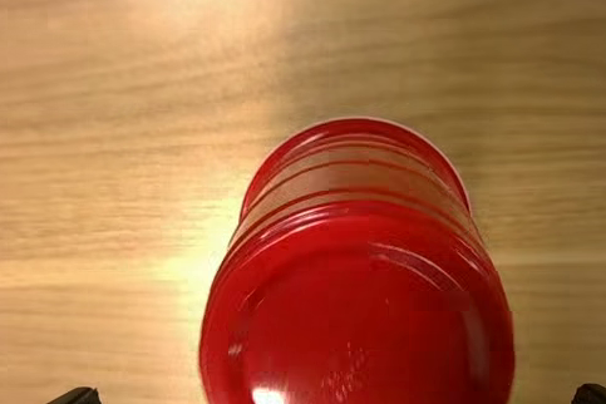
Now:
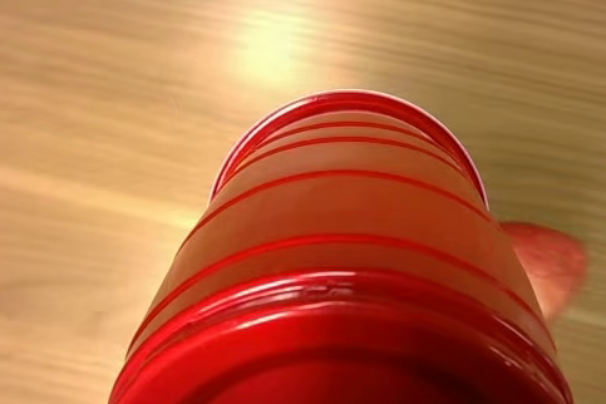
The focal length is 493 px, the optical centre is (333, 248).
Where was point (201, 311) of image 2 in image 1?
moved
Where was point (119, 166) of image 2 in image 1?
out of view
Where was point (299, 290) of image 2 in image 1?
moved
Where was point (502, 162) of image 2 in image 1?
[323, 73]
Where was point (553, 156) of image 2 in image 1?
[398, 40]
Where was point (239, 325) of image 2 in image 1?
moved
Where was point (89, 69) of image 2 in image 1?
out of view
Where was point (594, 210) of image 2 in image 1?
[480, 105]
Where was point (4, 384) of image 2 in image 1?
out of view
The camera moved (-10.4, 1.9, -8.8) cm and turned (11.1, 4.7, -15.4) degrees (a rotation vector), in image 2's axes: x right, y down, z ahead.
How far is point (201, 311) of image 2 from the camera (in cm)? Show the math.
Match in image 1: it moved, so can't triangulate
Depth ≈ 5.8 cm
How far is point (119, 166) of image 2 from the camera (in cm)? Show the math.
Match in image 1: out of view, so can't triangulate
Depth ≈ 28.2 cm
